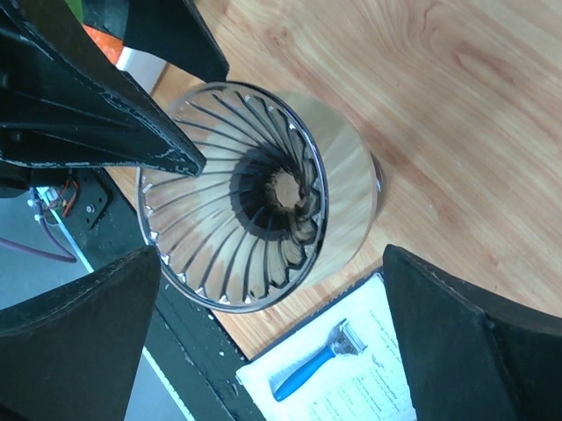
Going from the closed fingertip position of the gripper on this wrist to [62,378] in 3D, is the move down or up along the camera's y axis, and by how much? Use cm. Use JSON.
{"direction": "down", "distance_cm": 2.0}

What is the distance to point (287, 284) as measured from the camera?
16.6 cm

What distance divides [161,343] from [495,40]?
47.3 centimetres

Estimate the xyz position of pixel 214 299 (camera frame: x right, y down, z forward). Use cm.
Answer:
(-3.3, 4.5, 18.9)

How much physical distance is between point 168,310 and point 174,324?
0.74 inches

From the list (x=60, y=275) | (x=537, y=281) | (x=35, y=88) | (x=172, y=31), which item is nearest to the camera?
(x=35, y=88)

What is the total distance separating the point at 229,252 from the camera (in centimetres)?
21.6

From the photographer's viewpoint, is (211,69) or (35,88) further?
(211,69)

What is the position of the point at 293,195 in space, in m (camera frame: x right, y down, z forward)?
(0.008, -0.009, 0.232)

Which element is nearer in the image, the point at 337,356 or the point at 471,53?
the point at 471,53

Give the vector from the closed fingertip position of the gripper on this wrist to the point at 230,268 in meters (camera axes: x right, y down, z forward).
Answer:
(-0.018, 0.015, 0.056)

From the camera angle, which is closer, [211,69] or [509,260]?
[211,69]

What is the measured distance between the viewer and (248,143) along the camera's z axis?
21.8 centimetres

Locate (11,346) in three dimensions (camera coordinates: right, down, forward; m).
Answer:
(-0.047, 0.024, 0.064)

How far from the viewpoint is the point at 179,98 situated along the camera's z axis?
180mm

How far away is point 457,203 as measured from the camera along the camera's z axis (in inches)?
12.27

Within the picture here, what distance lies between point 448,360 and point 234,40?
1.235 feet

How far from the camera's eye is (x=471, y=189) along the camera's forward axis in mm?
306

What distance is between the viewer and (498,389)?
73mm

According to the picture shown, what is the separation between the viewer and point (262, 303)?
17.3 centimetres

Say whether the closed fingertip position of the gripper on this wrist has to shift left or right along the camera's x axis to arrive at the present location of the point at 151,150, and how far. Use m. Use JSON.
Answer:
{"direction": "left", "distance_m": 0.045}

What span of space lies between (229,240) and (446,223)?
0.193 m

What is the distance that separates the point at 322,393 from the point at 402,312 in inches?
10.28

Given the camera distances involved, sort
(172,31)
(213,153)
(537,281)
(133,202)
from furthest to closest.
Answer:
1. (133,202)
2. (537,281)
3. (213,153)
4. (172,31)

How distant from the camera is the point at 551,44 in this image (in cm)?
27.3

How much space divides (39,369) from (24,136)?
0.106 meters

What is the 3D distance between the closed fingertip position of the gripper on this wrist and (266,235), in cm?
7.8
